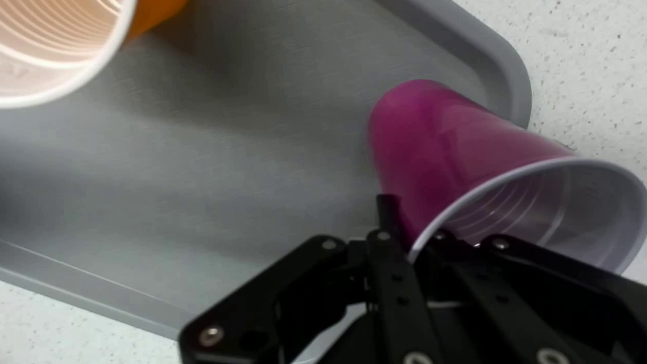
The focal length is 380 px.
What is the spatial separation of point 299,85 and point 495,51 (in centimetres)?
11.3

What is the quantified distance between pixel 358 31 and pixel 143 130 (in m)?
0.145

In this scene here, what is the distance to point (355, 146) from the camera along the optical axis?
0.815 ft

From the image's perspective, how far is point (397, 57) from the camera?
0.223 m

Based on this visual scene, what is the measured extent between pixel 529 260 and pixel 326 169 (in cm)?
15.9

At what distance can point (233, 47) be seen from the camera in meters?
0.217

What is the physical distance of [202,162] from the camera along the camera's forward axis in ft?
0.818

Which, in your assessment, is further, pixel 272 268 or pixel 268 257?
pixel 268 257

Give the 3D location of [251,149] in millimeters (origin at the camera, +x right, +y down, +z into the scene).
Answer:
(-47, -22, 247)

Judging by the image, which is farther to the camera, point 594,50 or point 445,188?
point 594,50

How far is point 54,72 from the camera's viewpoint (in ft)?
0.427

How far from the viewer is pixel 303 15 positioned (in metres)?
0.211

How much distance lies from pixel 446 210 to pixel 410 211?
2.1 cm

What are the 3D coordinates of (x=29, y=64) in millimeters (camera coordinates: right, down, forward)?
(-104, -42, 133)

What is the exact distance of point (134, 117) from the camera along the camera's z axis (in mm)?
233

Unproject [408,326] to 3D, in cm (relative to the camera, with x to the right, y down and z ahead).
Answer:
(1.8, 3.0, 7.9)

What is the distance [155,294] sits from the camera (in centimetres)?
30.0

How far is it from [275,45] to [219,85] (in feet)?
0.137

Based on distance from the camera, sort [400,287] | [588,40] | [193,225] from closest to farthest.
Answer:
[400,287] → [588,40] → [193,225]

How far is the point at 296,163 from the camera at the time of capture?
0.253 metres

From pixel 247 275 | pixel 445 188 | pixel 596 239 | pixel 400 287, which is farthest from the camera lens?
pixel 247 275

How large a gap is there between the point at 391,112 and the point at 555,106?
0.123 metres

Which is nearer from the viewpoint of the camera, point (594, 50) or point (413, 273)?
point (413, 273)
